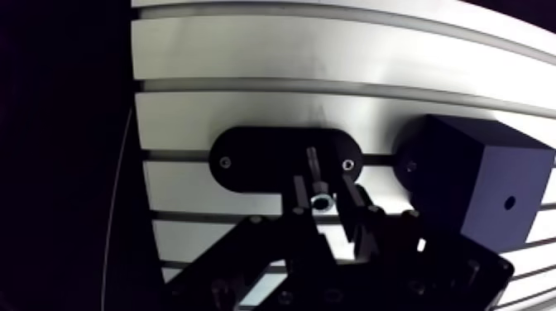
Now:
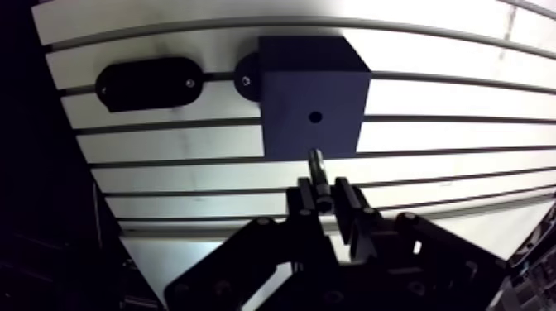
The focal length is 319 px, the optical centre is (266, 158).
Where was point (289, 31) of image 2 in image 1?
[452, 111]
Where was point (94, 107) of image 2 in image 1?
[194, 184]
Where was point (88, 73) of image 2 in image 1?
[199, 133]
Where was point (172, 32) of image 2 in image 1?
[332, 95]
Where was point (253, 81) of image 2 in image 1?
[417, 167]
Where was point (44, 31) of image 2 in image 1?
[143, 59]
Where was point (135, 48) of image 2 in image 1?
[278, 108]
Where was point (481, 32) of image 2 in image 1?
out of view
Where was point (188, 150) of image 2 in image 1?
hidden
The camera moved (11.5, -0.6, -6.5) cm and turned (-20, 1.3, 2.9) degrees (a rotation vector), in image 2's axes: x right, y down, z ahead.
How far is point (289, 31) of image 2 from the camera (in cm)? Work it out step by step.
In image 1: (452, 111)
Lens distortion: too large to triangulate
Depth by eye ≈ 25.2 cm
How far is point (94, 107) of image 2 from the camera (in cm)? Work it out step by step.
In image 1: (194, 184)
Lens distortion: too large to triangulate
Depth by eye ≈ 28.6 cm
